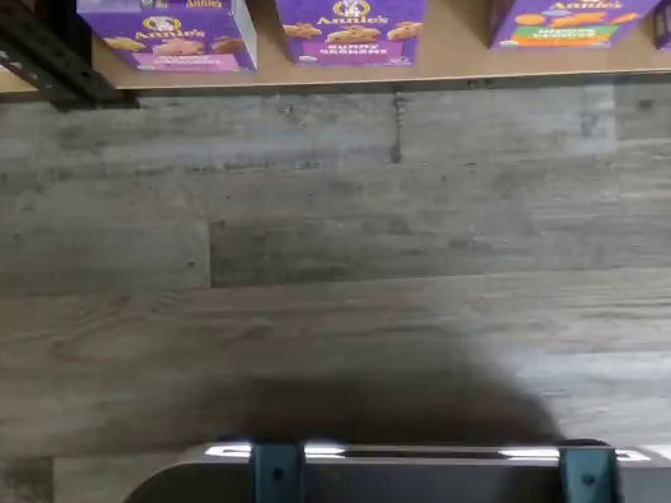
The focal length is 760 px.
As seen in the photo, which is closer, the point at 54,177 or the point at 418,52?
the point at 418,52

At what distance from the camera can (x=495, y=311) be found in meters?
0.93

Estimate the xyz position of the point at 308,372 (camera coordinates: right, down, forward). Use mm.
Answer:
(-33, 148, 932)

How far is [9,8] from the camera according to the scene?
665 mm

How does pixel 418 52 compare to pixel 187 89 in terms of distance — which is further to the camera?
pixel 187 89

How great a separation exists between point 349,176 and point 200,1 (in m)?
0.32

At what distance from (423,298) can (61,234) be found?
0.45 meters

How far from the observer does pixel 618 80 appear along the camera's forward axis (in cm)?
95.1

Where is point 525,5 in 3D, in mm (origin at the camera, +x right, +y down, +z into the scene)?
(184, -237, 753)

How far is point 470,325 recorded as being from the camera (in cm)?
92.8

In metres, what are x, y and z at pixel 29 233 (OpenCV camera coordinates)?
(-0.378, -0.022, 0.963)

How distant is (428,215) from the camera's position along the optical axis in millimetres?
942

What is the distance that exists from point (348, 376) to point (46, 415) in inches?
14.63

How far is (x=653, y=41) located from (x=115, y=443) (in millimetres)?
786

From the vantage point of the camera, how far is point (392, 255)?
94.0 centimetres

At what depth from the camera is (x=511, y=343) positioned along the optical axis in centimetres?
92.4

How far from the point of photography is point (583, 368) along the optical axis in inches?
36.25

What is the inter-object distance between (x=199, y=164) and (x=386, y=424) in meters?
0.39

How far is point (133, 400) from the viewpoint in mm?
940

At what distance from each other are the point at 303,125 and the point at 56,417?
0.47 metres
